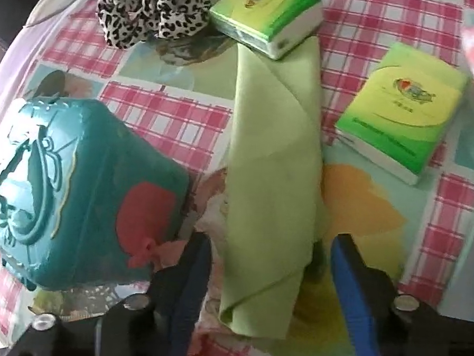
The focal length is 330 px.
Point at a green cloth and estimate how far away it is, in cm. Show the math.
Location: (275, 162)
Opposite edges: (225, 184), (319, 188)
Size in the image = sqrt((319 - 225)**2 + (188 - 184)**2) = 94 px
Real size ~ 4.4 cm
Distance from the camera = focal length * real size / size in the image = 330 * 4.4 / 94 = 15.4 cm
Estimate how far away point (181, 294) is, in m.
0.082
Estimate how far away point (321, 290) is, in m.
0.147
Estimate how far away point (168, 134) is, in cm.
20.3
